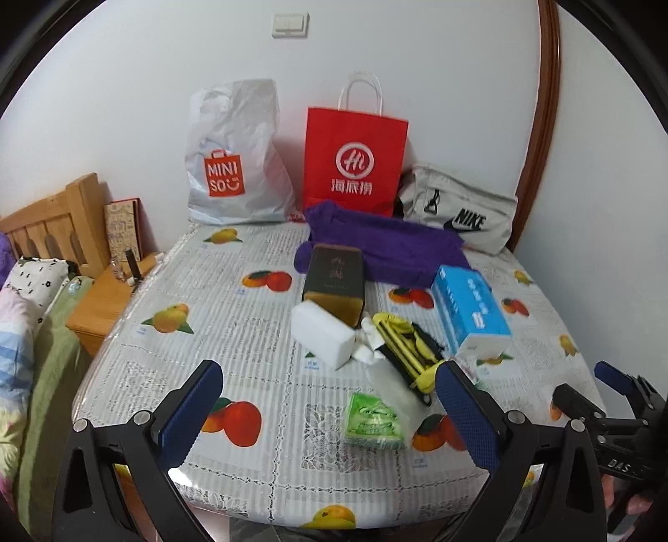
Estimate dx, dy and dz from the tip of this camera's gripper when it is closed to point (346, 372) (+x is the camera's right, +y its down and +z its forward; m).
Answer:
(0.021, 0.066, 0.169)

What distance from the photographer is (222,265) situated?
0.437 meters

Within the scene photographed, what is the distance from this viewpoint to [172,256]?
1.451 ft

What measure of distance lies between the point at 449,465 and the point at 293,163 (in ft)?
2.349

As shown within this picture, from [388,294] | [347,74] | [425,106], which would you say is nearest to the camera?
[388,294]

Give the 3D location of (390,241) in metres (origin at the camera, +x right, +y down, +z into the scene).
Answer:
(0.136, -0.108, 0.562)

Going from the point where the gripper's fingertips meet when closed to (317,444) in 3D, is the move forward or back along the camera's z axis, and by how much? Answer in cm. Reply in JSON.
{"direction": "forward", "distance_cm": 9.8}

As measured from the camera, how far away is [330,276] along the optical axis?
1.120 ft

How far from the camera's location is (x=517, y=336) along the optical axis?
1.230 ft

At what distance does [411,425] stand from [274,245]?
1.341 ft

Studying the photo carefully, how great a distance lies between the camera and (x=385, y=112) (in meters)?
0.545

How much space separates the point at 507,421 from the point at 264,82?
545 millimetres

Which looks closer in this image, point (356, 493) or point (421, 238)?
point (356, 493)

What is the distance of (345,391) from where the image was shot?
28.0 cm

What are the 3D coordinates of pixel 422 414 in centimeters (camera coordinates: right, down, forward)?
(10.1, 13.8, 24.5)

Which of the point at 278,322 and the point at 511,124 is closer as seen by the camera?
the point at 278,322

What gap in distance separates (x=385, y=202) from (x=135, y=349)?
23.46 inches

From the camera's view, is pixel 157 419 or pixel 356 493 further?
pixel 356 493

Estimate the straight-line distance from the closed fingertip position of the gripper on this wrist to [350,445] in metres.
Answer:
0.163

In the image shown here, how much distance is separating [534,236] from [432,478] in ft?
2.729

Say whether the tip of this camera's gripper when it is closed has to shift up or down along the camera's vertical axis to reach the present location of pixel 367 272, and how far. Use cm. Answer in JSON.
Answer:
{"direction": "up", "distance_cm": 6.3}

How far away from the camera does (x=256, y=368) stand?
11.36 inches

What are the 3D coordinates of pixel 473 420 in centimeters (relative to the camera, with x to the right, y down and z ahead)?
(5.1, 4.6, 7.2)

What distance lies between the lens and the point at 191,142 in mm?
413

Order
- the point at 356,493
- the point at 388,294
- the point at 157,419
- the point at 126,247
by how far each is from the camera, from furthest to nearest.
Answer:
the point at 126,247 > the point at 388,294 > the point at 356,493 > the point at 157,419

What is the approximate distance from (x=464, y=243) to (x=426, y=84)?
45.1cm

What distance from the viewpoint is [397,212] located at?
678 mm
